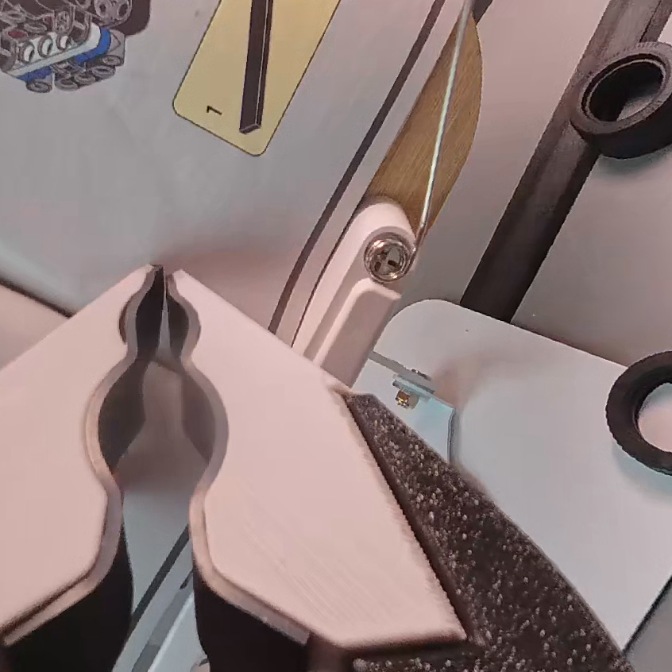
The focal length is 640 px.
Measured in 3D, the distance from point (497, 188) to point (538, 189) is 0.9 inches.
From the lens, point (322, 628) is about 2.6 inches away.
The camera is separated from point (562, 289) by 12.5 inches.
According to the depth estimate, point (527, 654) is 2.7 inches from the camera.
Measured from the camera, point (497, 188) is 14.2 inches away.
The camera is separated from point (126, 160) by 5.1 inches.
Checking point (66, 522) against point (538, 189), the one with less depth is point (66, 522).
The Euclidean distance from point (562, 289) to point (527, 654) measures 10.4 inches.
